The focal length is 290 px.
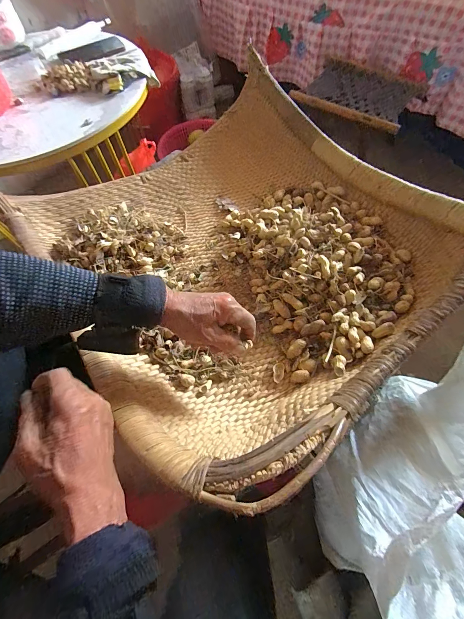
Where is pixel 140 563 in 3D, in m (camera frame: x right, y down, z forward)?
(-0.073, 0.199, 0.244)

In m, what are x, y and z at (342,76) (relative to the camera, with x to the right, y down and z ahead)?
(0.325, -0.696, 0.819)

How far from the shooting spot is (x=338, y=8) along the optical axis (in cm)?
84.4

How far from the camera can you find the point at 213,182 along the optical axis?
645 mm

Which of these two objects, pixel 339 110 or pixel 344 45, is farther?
pixel 344 45

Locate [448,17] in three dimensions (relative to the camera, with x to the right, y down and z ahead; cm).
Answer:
(58.0, -78.9, 73.5)

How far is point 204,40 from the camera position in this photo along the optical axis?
1103 millimetres

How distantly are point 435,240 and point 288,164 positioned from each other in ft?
1.135

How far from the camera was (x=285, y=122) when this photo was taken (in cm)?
62.6

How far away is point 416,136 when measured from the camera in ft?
3.157

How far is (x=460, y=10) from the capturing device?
2.341ft

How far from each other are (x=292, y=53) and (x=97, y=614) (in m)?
1.452

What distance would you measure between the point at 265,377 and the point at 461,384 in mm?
246

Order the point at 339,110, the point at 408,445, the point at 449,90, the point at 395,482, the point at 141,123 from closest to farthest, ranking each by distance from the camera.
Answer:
the point at 395,482, the point at 408,445, the point at 339,110, the point at 449,90, the point at 141,123

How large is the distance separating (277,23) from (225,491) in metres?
1.411

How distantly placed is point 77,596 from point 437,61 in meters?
1.316

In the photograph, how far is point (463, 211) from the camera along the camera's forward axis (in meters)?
0.430

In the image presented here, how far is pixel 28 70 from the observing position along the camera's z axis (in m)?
0.711

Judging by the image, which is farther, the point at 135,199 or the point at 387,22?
the point at 387,22

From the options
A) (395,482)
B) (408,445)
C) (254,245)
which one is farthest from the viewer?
(254,245)

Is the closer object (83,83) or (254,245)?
(254,245)

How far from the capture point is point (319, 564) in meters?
0.580

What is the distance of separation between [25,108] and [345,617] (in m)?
1.191
